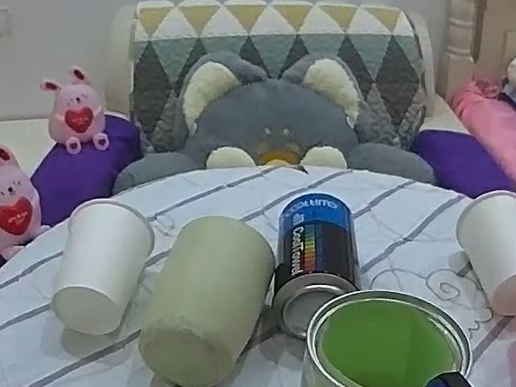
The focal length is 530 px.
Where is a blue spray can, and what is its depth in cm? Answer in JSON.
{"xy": [315, 252], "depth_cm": 35.8}
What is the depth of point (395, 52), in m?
1.072
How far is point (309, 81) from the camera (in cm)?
101.7
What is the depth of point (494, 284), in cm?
35.8
